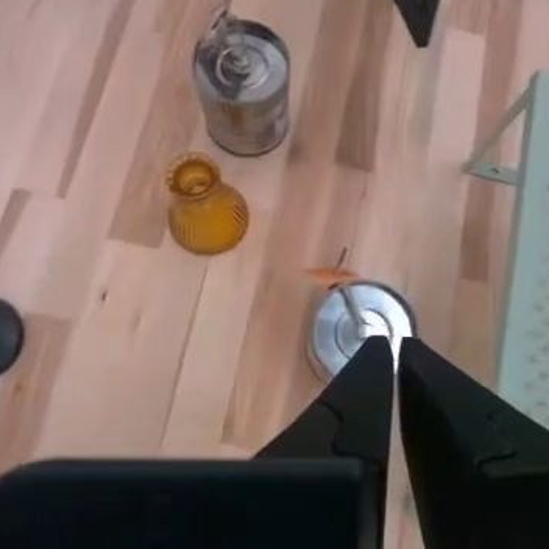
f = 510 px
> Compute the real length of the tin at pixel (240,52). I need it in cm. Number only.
11.2
